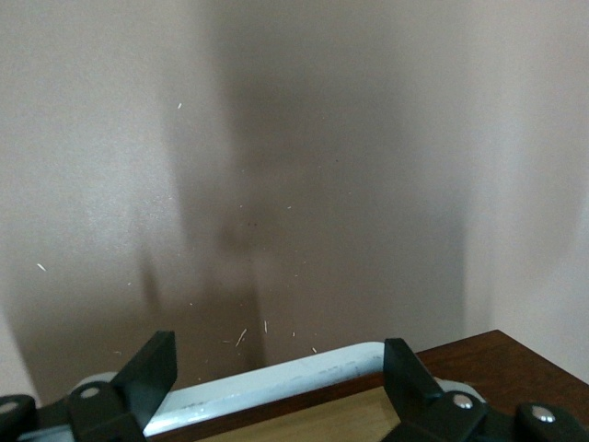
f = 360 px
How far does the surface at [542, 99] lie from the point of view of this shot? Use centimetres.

Around 29.9 centimetres.

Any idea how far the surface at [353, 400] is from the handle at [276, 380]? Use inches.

Around 1.5 inches.

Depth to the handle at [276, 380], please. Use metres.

Around 0.135 metres.

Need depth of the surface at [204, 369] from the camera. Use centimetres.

Around 28.6 centimetres.

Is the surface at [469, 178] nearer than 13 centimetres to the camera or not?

No.

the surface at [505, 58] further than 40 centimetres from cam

No.

